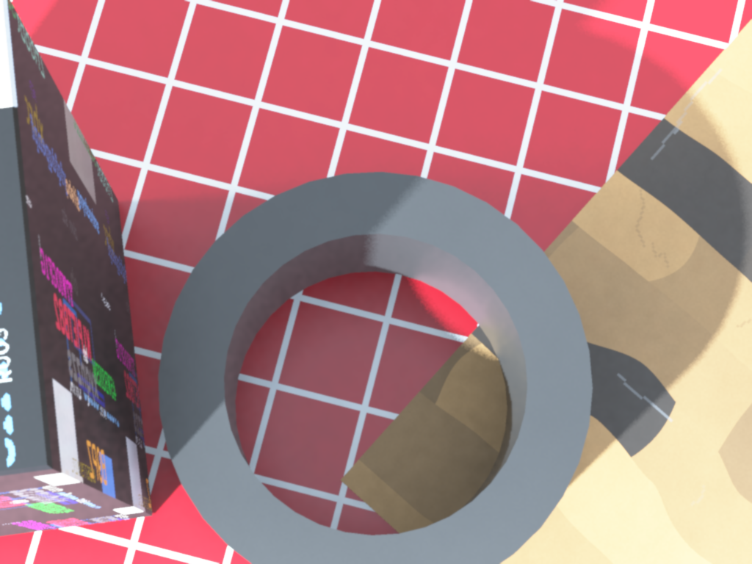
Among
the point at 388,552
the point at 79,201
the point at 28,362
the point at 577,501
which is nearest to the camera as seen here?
the point at 28,362

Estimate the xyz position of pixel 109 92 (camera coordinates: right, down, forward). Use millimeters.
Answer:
(-77, -55, 467)

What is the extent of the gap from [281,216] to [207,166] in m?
0.060

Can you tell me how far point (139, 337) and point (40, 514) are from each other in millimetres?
82

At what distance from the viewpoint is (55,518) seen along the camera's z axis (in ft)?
1.319

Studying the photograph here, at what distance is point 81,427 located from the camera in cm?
32.8

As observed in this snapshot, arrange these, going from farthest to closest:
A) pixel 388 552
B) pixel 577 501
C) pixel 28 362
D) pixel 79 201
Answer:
pixel 577 501 → pixel 388 552 → pixel 79 201 → pixel 28 362

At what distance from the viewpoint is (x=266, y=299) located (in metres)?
0.429

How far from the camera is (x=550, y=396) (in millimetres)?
404

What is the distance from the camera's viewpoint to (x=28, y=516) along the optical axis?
385 millimetres

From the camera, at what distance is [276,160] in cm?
46.5

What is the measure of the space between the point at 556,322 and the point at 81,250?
12.1 cm

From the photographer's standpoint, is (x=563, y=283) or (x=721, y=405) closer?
(x=563, y=283)

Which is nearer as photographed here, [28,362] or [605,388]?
[28,362]

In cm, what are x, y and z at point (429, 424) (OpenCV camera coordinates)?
(1.5, 4.0, 45.0)

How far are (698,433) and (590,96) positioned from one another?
10.2 cm

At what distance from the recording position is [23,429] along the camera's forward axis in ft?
0.938

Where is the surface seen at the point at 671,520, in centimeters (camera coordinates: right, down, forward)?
(8.2, 6.6, 44.7)

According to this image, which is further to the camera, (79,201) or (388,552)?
(388,552)

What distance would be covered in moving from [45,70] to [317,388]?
0.143m

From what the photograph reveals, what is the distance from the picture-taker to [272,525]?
0.396 m

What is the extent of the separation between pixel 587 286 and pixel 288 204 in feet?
0.319

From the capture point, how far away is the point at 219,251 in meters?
0.409
